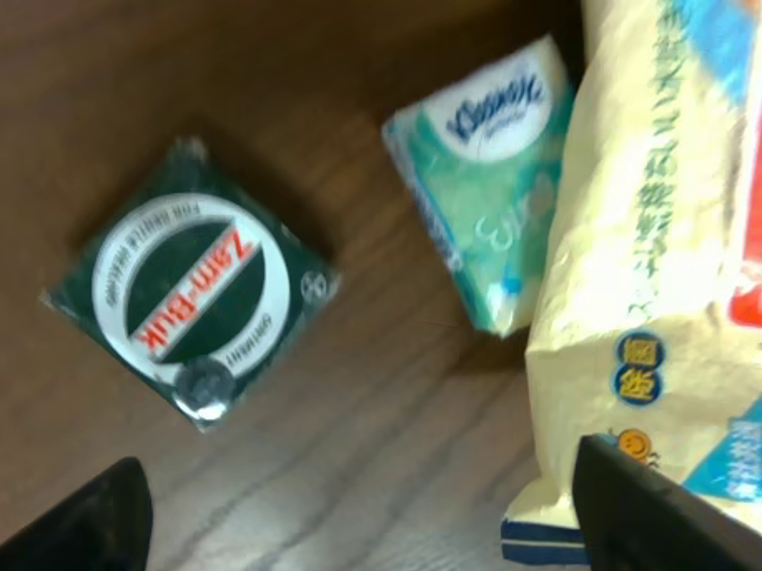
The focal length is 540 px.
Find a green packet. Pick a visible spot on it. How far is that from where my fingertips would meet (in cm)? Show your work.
Where the fingertips would meet: at (346, 496), depth ≈ 9.5 cm
Green packet: at (195, 288), depth ≈ 15.7 cm
Ahead = object depth - fingertip depth = 15.7 - 9.5 = 6.2 cm
Right of the fingertips ≈ -4.4 cm
Down from the fingertips ≈ -3.7 cm
Distance = √(ahead² + right² + down²) = √(6.2² + (-4.4)² + (-3.7)²) = 8.5 cm
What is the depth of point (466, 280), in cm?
16.4
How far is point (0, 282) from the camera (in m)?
0.17
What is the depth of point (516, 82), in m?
0.15
